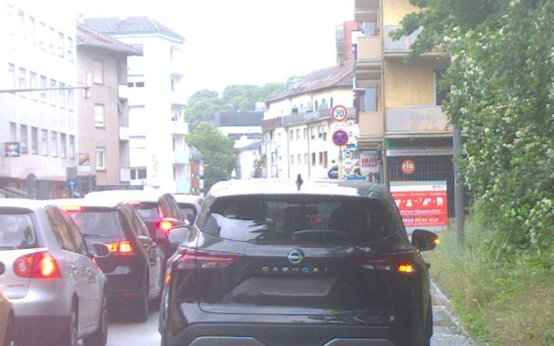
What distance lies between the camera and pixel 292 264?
48.7 feet

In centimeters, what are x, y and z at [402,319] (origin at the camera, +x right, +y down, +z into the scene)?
(79, 92, 1479)

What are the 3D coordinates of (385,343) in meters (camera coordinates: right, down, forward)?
(0.68, 1.07, 14.73)

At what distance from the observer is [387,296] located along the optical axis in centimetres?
1482

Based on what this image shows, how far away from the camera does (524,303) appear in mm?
22578

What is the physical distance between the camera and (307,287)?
48.7 feet

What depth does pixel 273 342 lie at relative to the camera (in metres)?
14.7

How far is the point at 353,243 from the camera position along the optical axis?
1482 centimetres

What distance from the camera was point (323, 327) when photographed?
14772 millimetres

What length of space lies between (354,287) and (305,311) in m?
0.35

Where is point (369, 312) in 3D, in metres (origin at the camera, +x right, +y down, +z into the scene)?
(0.58, 0.87, 14.80)

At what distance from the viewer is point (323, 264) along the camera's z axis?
14.8m

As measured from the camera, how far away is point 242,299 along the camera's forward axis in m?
14.8
